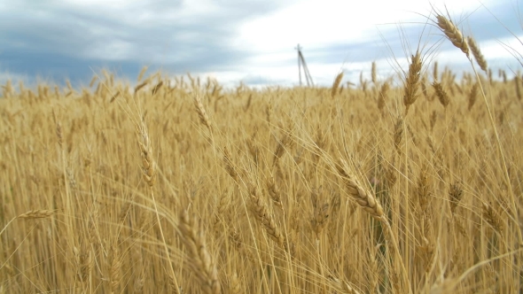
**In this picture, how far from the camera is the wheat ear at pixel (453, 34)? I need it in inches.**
25.4 inches

